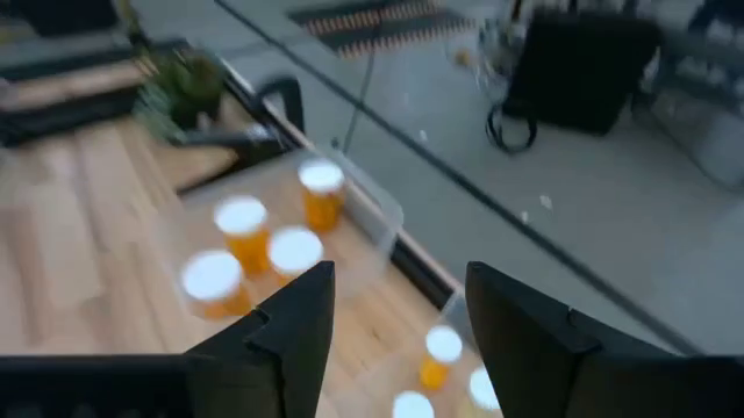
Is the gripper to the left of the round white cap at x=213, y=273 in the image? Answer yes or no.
no
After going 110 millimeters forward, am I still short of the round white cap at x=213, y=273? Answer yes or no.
yes
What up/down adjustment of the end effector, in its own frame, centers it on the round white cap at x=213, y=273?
down: 97 millimeters
